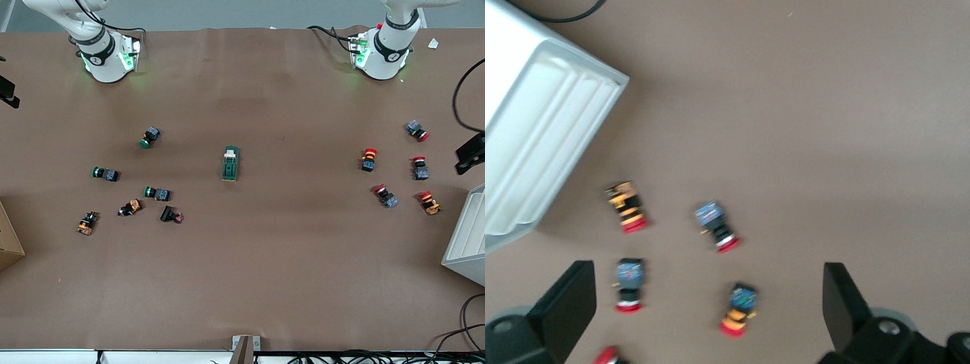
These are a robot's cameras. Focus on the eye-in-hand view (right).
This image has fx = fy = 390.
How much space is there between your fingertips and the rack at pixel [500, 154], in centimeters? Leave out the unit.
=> 31.2
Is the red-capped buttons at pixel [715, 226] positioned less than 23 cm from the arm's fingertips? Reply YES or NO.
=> NO
